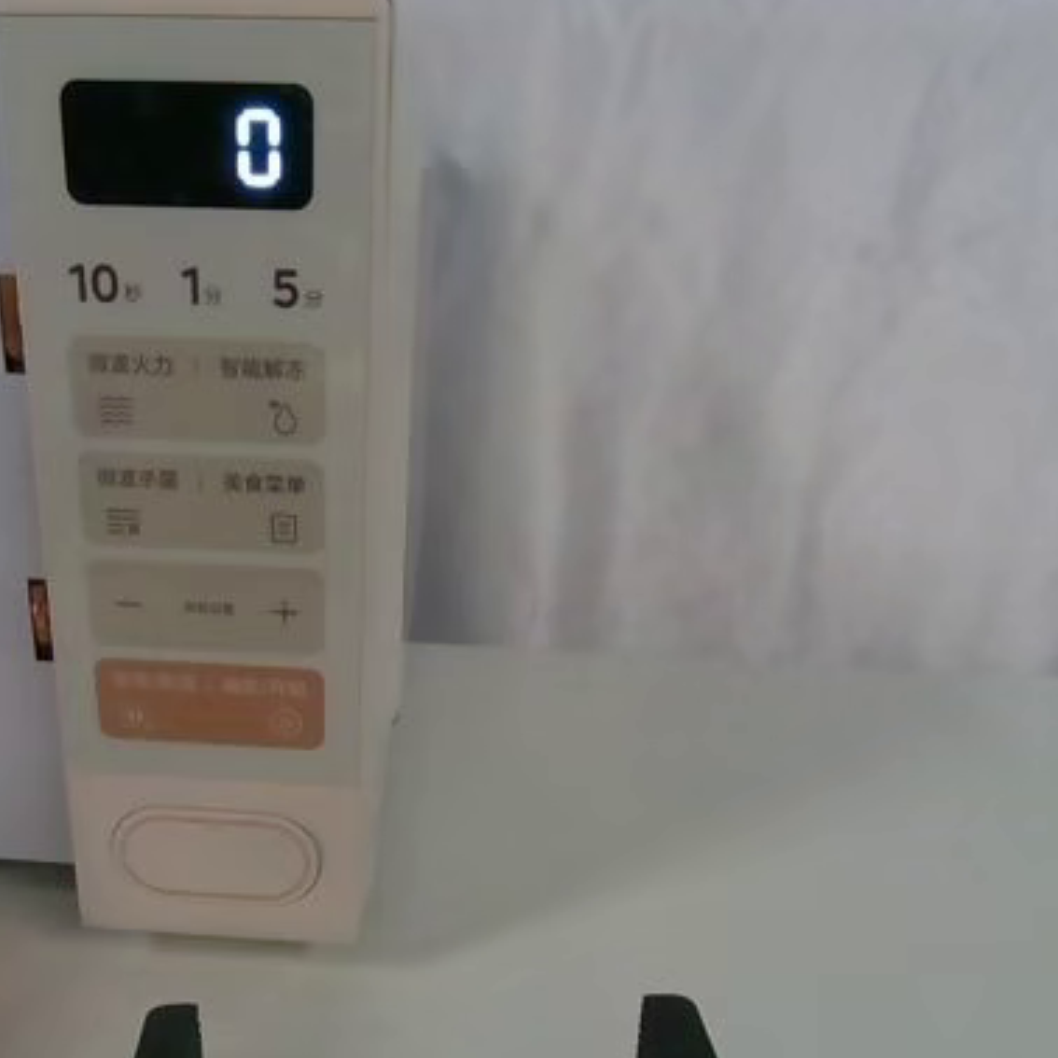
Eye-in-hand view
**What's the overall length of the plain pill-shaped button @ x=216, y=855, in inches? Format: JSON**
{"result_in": 2.3}

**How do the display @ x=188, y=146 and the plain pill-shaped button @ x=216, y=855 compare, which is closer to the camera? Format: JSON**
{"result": "display"}

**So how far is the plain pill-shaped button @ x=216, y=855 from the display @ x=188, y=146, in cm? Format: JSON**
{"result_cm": 17.6}

